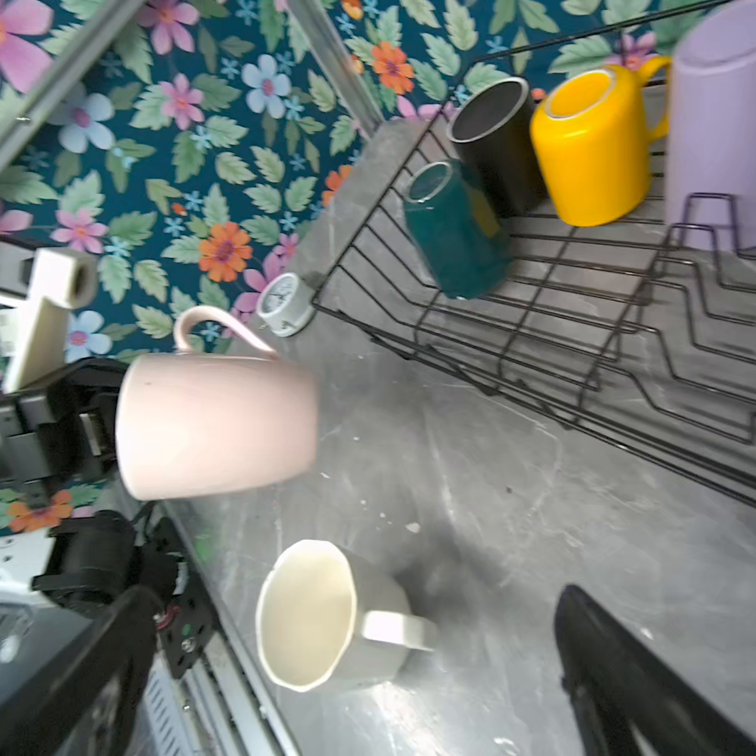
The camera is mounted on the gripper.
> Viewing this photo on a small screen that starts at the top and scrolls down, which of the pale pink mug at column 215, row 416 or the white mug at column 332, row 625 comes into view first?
The pale pink mug
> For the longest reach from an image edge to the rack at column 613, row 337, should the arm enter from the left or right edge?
Left
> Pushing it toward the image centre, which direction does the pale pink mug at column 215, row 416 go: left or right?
Right
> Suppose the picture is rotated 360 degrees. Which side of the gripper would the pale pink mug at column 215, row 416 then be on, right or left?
Left
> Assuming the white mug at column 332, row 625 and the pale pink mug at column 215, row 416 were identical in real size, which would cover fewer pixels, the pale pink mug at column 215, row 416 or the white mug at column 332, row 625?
The white mug
